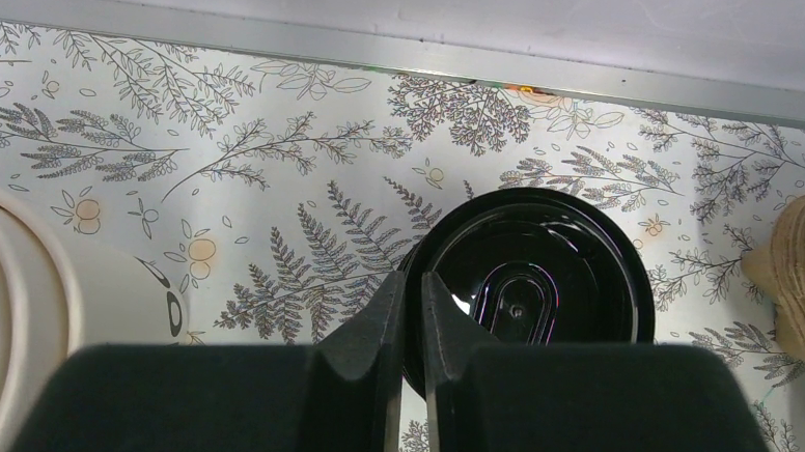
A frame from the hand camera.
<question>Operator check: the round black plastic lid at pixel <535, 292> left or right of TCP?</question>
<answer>right</answer>
